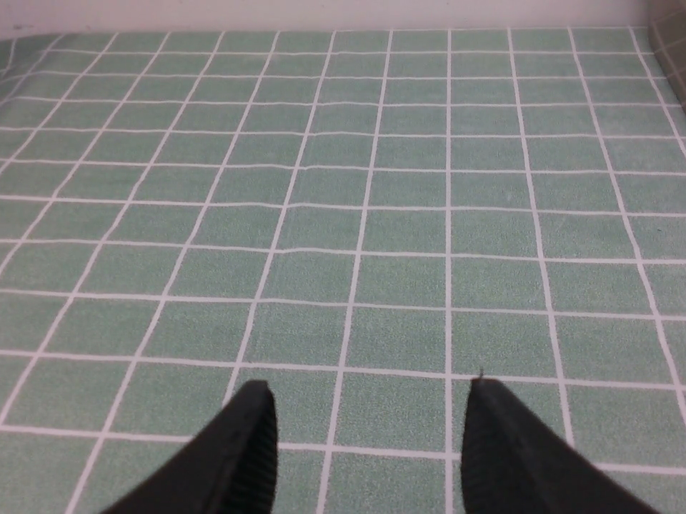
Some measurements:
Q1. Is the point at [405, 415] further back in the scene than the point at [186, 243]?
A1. no

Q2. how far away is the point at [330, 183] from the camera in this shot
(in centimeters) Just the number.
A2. 38.7

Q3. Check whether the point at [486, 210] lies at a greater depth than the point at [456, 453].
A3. yes

